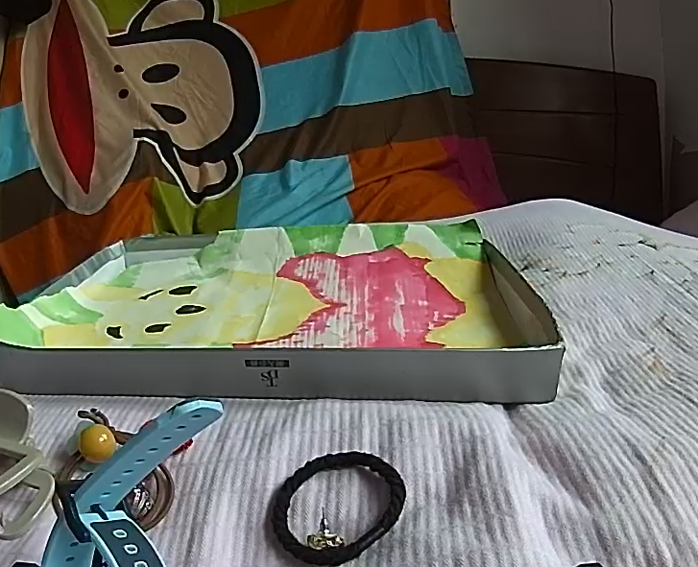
1. What depth would a depth sensor at the camera report for the surface at column 245, row 440?
27 centimeters
2. Depth estimate for the surface at column 615, row 176, please.
170 centimeters
3. Give me the range from the camera to the surface at column 313, row 167.
147 centimeters
4. From this vantage point, how far off is the surface at column 342, row 145?
151 centimeters
5. Say which is nearer to the lens: the surface at column 644, row 208 or the surface at column 63, row 232.
the surface at column 63, row 232
